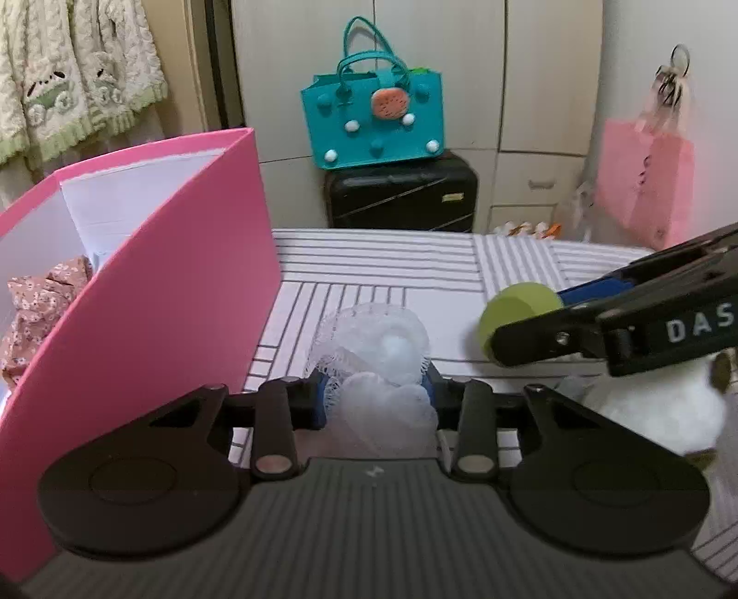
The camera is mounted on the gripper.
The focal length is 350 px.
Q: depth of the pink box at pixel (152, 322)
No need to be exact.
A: 10 cm
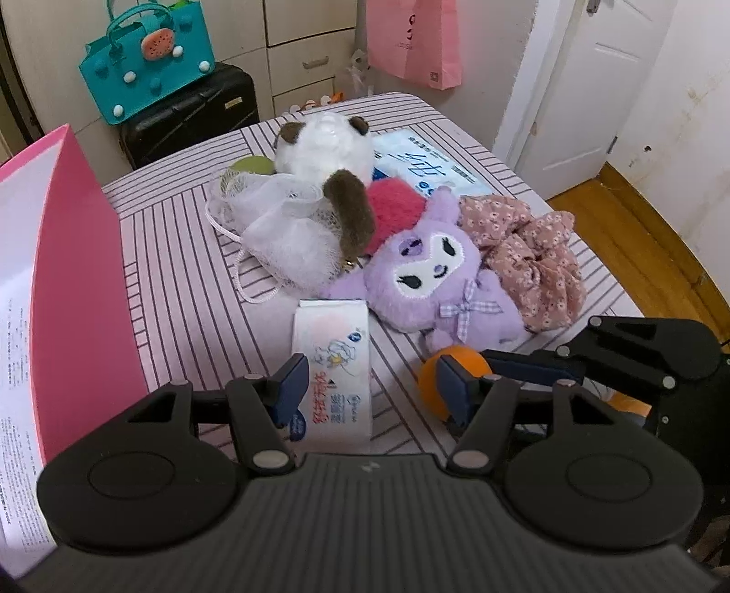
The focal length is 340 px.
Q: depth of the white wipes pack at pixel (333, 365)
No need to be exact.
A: 17 cm
